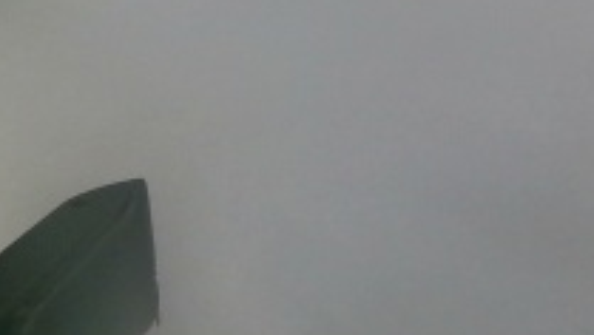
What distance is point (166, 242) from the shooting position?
198 millimetres

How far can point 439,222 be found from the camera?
0.613ft

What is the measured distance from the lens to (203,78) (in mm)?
259

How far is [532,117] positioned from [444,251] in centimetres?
6.9

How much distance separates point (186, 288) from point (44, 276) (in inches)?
4.58

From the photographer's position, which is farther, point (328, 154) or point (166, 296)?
point (328, 154)

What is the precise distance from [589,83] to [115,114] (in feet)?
0.60

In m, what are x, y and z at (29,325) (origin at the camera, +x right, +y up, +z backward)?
(-0.026, -0.016, -0.064)

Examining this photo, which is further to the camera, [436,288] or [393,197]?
[393,197]

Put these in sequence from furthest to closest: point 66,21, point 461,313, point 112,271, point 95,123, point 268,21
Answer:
1. point 66,21
2. point 268,21
3. point 95,123
4. point 461,313
5. point 112,271

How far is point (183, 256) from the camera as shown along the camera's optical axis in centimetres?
19.3

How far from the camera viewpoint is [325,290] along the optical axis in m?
0.18

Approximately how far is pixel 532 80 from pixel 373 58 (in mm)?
64

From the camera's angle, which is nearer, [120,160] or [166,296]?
[166,296]

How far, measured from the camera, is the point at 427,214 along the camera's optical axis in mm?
190

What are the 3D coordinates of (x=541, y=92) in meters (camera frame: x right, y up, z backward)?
(0.092, 0.028, -0.223)

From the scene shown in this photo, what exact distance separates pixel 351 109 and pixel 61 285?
172mm

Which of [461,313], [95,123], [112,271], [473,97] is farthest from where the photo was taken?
[95,123]

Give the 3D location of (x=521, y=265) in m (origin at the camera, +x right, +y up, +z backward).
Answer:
(0.065, -0.028, -0.171)

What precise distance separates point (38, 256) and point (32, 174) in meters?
0.17

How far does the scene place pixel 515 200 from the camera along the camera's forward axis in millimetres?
188

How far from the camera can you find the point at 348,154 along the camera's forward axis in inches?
8.42

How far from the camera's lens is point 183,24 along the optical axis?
11.53 inches
